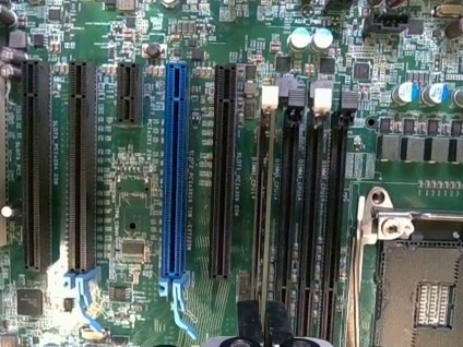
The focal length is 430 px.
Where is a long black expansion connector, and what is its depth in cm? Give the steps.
Position in the image: (82, 72)
Edge pixels: (81, 272), (82, 62)
Span in the image = √((82 - 81)² + (272 - 62)²) = 210 px
Physical span ≈ 8.7 cm
Depth = focal length × physical span / span in the image = 430 × 8.7 / 210 = 17.8 cm
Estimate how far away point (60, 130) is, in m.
0.187
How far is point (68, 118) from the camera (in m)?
0.186
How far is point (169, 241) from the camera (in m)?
0.181
